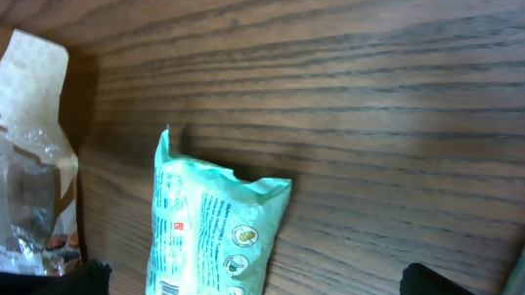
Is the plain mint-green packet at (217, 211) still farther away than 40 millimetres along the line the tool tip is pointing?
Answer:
yes
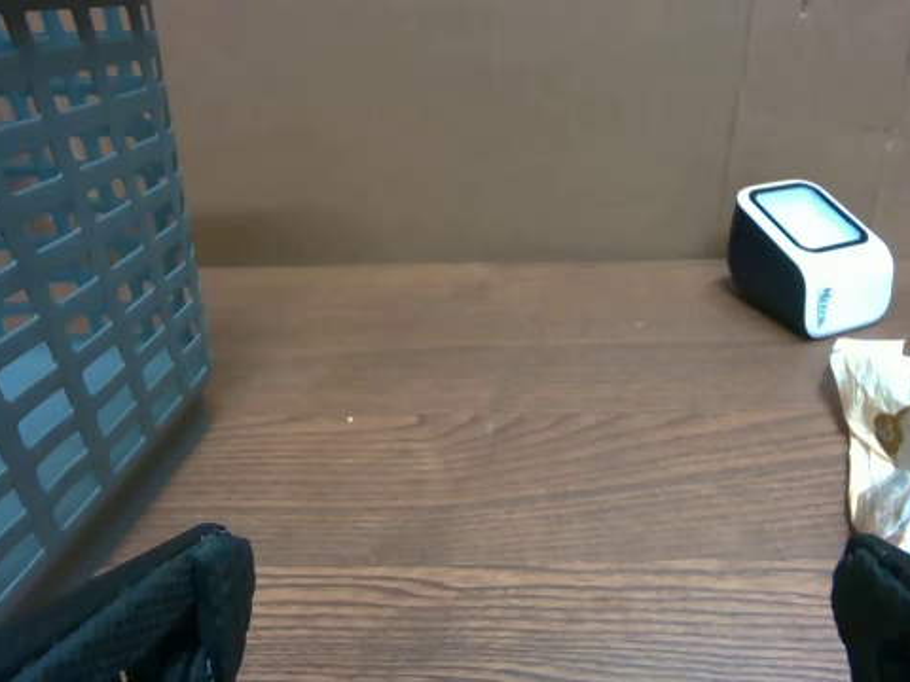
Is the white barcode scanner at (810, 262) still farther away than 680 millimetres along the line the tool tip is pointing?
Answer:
no
